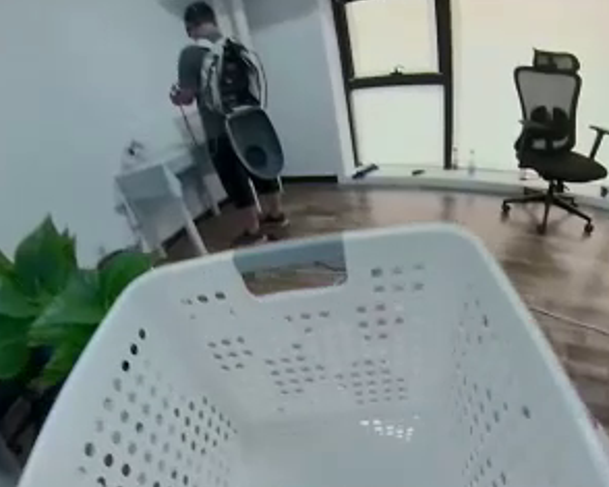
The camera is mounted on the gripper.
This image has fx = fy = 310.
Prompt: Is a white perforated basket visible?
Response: yes

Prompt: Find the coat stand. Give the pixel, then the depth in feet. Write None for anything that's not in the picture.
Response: None

